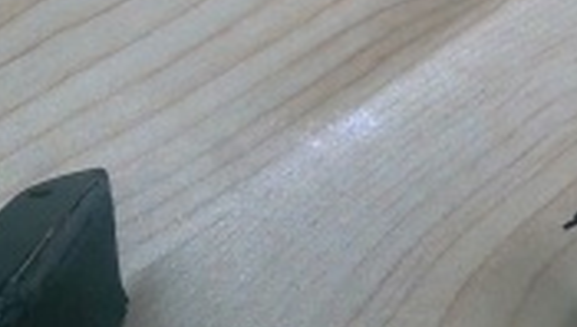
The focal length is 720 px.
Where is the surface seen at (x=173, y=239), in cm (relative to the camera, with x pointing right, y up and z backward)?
(-1.8, -1.2, -11.1)

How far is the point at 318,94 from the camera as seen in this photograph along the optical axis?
0.125 metres

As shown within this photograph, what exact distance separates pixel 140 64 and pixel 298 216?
0.133ft

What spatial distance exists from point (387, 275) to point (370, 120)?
0.092ft

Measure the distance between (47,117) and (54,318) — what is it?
5.7cm

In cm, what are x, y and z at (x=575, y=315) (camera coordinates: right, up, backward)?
(4.3, -2.3, -10.3)

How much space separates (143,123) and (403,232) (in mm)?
47

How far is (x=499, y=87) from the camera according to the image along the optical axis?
0.409 ft

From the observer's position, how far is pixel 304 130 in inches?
4.76

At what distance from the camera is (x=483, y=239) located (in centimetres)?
11.0

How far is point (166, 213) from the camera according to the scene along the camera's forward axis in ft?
0.373

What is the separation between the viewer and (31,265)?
7.2 cm

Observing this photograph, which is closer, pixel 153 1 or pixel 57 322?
pixel 57 322

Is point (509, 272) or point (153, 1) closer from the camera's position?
point (509, 272)

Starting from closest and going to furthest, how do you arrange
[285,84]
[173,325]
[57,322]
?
[57,322], [173,325], [285,84]

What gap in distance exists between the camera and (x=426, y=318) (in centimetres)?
10.4

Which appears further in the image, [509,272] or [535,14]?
[535,14]

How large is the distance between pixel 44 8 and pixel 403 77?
0.218ft

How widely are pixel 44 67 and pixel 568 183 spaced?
0.299 feet

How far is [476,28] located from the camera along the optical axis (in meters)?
0.131

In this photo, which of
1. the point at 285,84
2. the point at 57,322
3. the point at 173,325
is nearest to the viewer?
the point at 57,322

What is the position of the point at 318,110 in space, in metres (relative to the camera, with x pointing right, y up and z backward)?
(0.005, 0.009, -0.123)

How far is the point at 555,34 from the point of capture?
13.0 centimetres
